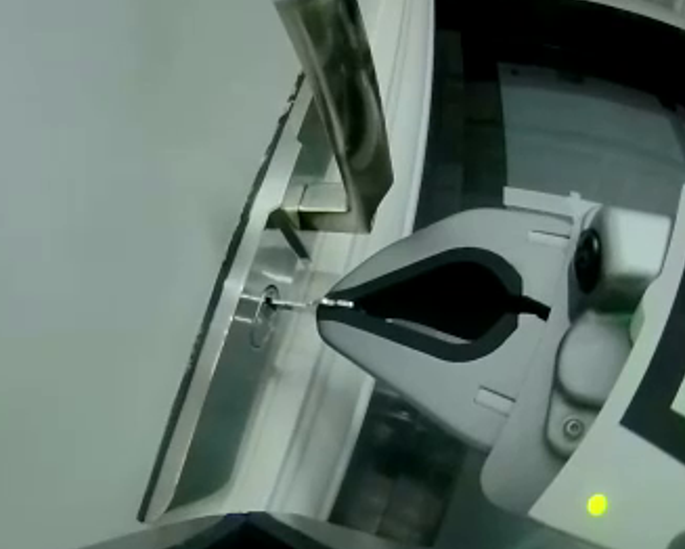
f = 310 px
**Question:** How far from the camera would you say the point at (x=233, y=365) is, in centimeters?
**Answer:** Roughly 15.3 centimeters.

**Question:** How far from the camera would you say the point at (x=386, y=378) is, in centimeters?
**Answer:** Roughly 12.9 centimeters.

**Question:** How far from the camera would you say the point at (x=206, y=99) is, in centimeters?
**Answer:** Roughly 13.5 centimeters.

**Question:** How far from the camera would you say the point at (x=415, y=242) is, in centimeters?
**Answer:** Roughly 15.1 centimeters.

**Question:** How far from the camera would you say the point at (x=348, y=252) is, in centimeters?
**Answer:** Roughly 25.9 centimeters.

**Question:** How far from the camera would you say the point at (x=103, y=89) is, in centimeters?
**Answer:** Roughly 8.5 centimeters.

